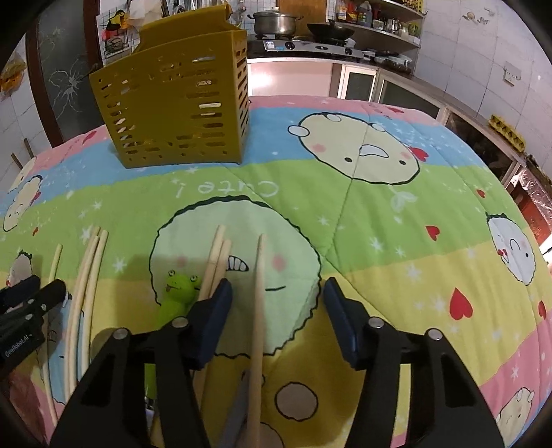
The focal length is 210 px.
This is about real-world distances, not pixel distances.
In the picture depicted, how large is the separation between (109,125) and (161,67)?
0.309 feet

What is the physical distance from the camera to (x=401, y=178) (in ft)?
0.591

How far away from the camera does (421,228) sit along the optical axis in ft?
0.469

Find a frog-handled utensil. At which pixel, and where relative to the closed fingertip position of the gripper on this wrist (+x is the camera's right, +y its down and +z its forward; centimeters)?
(178, 291), offset (-5.6, 0.0, -2.3)

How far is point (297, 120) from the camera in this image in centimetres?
24.4

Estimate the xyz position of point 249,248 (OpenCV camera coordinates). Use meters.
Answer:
(-0.017, 0.014, 0.137)

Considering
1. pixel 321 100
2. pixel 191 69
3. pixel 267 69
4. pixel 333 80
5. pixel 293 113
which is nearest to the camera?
pixel 191 69

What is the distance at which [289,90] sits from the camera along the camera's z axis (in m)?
1.033

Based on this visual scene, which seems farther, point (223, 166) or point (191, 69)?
point (223, 166)

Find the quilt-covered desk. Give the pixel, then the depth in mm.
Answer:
(380, 248), 135 mm

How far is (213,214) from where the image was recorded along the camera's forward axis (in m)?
0.154

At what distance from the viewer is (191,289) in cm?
11.1

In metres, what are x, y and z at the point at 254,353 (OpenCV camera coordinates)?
(-0.012, 0.068, 0.098)

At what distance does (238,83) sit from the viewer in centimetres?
15.1

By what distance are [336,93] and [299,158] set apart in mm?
1241

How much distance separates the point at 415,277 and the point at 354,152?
14.2 cm

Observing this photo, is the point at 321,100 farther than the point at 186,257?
Yes

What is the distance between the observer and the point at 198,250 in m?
0.135

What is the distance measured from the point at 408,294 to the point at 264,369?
0.323ft
